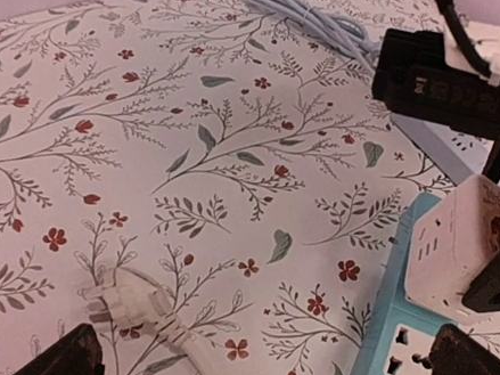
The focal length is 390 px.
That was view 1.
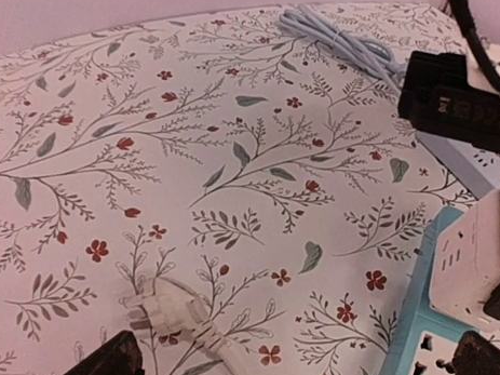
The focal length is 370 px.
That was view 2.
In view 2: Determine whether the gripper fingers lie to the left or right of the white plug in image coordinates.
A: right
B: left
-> A
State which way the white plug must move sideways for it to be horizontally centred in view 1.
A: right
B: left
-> A
